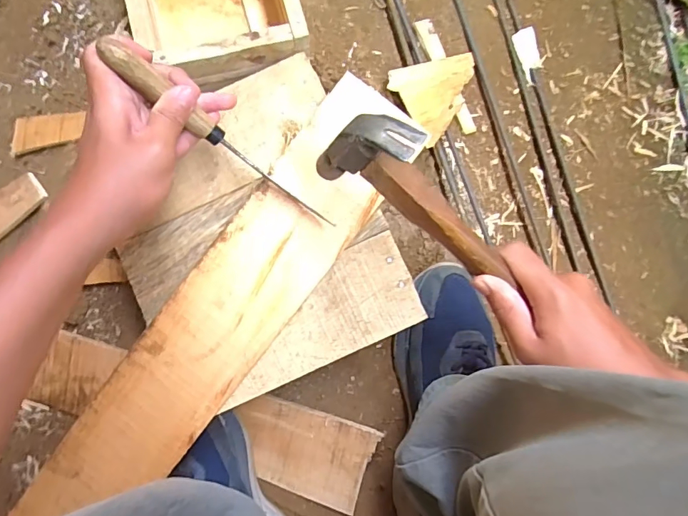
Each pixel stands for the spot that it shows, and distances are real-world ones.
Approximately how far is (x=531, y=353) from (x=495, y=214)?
308 mm

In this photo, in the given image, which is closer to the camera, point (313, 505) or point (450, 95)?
point (313, 505)

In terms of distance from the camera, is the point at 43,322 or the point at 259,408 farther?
the point at 259,408

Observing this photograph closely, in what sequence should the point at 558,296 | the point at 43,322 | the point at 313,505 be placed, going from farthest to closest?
the point at 313,505 > the point at 558,296 > the point at 43,322

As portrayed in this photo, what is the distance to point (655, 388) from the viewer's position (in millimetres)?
188

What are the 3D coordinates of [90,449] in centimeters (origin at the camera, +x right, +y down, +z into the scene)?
(-23.0, 17.4, 41.3)

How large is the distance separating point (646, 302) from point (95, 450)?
0.664m

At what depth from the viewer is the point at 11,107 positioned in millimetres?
537

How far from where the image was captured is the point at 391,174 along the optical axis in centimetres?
31.0

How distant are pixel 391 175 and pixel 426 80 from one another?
0.279 meters

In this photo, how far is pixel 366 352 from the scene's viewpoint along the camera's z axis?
504mm

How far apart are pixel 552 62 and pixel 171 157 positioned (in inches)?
21.36

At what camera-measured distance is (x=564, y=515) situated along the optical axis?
17.4 cm

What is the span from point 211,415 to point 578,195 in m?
0.532

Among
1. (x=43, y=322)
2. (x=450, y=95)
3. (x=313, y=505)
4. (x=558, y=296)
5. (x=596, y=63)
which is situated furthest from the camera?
(x=596, y=63)

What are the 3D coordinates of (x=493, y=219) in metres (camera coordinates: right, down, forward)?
(0.195, -0.050, 0.589)

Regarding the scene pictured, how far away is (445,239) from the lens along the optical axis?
326mm

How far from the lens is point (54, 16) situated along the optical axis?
52.2 cm

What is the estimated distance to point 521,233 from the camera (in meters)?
0.592

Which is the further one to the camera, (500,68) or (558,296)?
(500,68)

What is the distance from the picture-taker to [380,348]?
0.510 m

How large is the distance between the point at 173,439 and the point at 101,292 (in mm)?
215

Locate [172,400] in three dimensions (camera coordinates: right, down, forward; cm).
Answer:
(-15.3, 12.7, 40.5)
